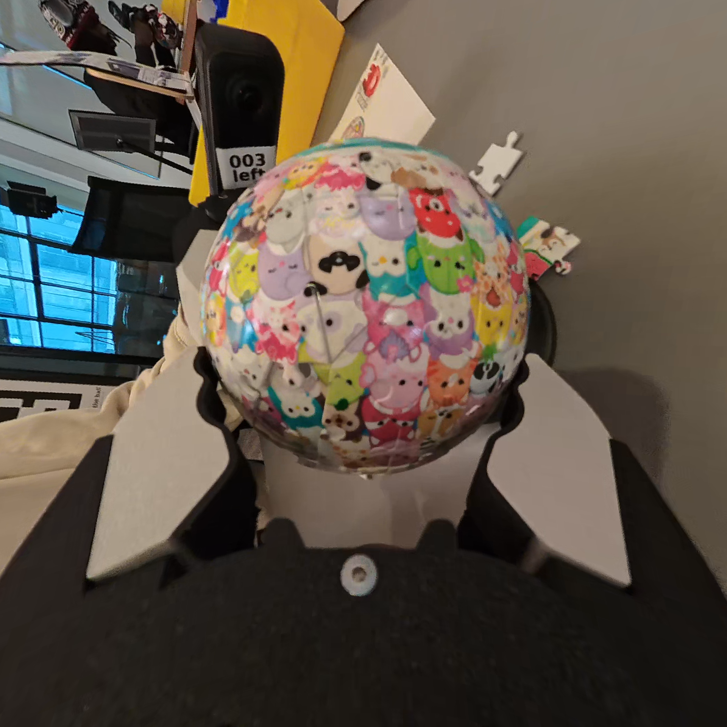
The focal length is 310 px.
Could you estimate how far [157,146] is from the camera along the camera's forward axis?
177.1 centimetres

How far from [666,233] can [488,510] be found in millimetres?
130

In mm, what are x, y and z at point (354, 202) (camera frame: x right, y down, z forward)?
(-2, -41, 77)

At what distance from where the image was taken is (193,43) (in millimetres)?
1299

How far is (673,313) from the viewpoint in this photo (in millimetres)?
113

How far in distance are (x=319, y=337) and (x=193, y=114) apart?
1.239 metres

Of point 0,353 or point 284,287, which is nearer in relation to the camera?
point 284,287

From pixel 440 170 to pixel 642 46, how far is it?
13.0 cm

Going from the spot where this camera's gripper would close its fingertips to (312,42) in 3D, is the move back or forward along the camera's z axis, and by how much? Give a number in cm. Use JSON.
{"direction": "forward", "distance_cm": 18.6}

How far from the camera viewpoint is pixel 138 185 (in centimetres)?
127.1

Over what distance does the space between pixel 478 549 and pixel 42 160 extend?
19.124ft

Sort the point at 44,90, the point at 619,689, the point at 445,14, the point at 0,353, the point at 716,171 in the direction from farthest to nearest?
the point at 44,90 → the point at 0,353 → the point at 445,14 → the point at 716,171 → the point at 619,689

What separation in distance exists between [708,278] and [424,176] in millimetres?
109

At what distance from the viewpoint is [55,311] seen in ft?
15.335

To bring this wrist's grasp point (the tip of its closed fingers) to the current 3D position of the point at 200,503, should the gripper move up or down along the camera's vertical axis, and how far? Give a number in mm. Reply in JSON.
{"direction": "down", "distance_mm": 39}

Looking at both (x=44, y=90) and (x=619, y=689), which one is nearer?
(x=619, y=689)

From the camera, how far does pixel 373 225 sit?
7.6 centimetres

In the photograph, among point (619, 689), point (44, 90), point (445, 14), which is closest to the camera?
point (619, 689)

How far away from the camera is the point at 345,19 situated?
34.5 centimetres

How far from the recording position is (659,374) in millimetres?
114

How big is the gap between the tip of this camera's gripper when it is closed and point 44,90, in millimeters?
5692

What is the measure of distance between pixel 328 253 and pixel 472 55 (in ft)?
0.741

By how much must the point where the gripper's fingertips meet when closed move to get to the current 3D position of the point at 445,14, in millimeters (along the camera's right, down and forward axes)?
(60, -243, 79)

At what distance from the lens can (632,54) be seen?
0.428 ft

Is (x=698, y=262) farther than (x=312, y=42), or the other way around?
(x=312, y=42)

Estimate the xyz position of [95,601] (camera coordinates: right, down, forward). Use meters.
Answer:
(-0.043, 0.038, 0.049)

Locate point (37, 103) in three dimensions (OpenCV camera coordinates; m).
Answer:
(-3.686, -2.945, 3.450)
